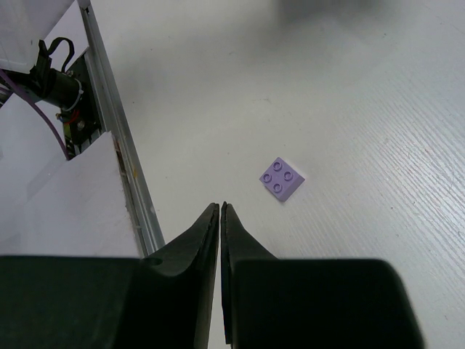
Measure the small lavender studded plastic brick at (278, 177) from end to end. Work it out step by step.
True size: about 3.5 cm
Edge pixels: (268, 168), (293, 191)
Size in the image = sqrt((293 - 268)^2 + (191 - 168)^2) = 34 px
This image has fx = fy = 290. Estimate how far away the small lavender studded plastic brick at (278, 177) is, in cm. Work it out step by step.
Distance from the camera = focal length * true size / size in the image = 290 * 3.5 / 34 = 29.9 cm
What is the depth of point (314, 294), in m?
0.030
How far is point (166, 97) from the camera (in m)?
0.434
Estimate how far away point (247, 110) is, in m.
0.351
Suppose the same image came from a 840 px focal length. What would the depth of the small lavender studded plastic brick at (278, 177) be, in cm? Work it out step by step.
Distance from the camera = focal length * true size / size in the image = 840 * 3.5 / 34 = 86.5 cm
